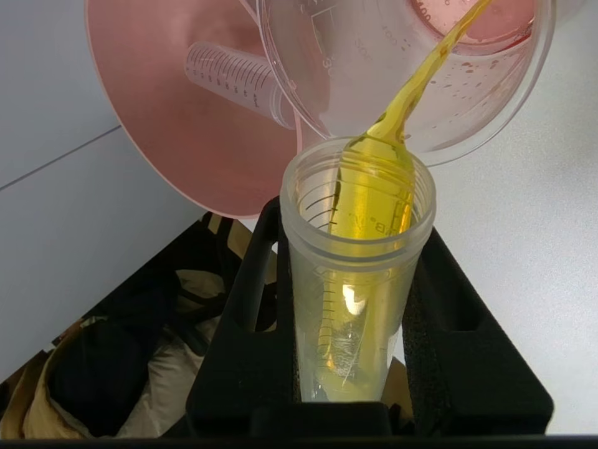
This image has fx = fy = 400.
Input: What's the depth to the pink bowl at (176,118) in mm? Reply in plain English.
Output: Roughly 277 mm.
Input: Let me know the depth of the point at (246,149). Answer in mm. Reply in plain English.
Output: That's 282 mm.
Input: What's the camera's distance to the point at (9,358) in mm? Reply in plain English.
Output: About 568 mm from the camera.
